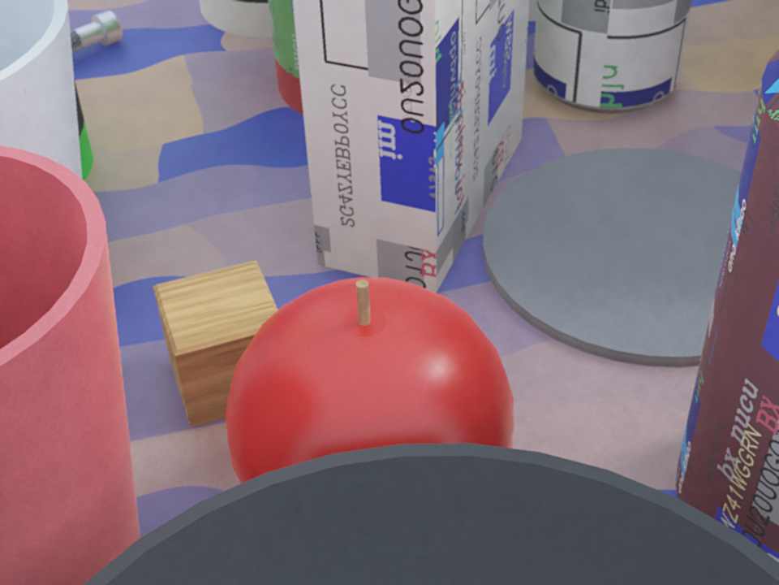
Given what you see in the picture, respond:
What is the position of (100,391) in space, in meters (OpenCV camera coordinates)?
(-0.050, 0.017, 0.189)

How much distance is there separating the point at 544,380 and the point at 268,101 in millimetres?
168

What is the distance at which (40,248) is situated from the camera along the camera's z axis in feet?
0.696

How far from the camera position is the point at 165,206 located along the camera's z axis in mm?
356

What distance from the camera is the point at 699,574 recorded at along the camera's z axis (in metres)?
0.191

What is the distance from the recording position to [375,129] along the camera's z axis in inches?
11.40

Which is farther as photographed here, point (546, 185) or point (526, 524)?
point (546, 185)

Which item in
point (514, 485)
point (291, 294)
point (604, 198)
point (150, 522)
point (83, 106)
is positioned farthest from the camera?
point (83, 106)

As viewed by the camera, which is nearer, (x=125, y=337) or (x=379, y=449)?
(x=379, y=449)

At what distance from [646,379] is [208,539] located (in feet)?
0.462

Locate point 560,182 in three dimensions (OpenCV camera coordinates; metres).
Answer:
(0.055, -0.035, 0.352)

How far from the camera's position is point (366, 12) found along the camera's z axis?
26.8 centimetres

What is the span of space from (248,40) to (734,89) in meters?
0.188

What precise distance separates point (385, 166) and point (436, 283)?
4.0 cm

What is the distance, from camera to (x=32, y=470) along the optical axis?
0.588ft

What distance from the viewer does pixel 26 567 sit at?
194mm

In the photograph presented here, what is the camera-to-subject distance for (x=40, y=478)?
18.2cm
